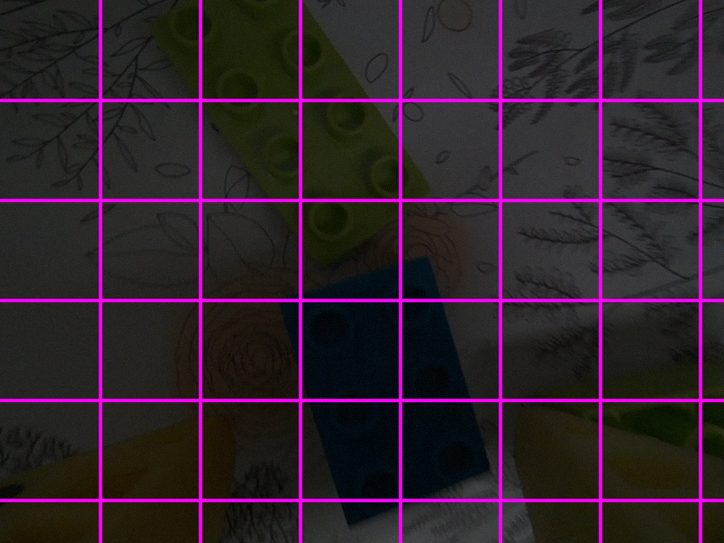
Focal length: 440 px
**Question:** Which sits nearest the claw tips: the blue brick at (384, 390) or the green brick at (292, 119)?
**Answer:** Between the blue brick at (384, 390) and the green brick at (292, 119), my fingertips are closest to the blue brick.

